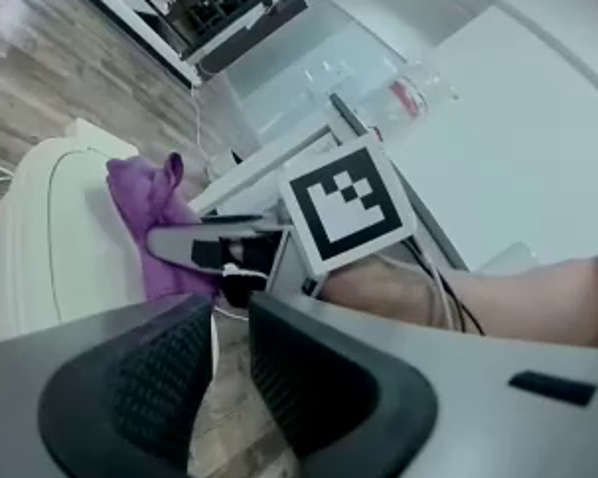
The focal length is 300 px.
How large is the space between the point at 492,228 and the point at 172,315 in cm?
146.4

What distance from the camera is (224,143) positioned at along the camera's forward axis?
7.400 feet

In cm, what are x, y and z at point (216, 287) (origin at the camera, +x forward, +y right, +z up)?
(22.0, -5.9, -3.7)

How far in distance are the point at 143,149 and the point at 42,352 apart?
1228 mm

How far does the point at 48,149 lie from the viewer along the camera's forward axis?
0.204 m

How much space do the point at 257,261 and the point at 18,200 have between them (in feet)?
0.655

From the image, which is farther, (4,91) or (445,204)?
(445,204)

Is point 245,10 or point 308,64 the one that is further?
point 308,64

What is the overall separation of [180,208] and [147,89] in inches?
61.41

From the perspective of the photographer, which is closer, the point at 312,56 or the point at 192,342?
the point at 192,342

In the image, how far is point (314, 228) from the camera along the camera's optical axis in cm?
17.6

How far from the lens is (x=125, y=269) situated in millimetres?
235

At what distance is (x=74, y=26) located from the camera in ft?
2.897

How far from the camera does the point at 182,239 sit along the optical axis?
20.8 centimetres

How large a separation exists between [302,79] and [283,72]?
1.252 feet

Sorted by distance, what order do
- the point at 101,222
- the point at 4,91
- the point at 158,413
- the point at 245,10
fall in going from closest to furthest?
1. the point at 158,413
2. the point at 101,222
3. the point at 4,91
4. the point at 245,10

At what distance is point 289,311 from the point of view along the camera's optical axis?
104 mm

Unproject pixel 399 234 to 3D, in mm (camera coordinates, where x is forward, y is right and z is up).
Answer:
(173, 56, 1)

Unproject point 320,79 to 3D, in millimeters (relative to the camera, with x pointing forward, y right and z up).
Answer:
(3860, 385, 2193)

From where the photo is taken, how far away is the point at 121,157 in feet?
0.997

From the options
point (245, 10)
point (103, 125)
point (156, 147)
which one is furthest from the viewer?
point (245, 10)

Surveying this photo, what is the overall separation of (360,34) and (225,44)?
2663mm

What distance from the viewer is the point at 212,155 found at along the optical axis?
72.84 inches
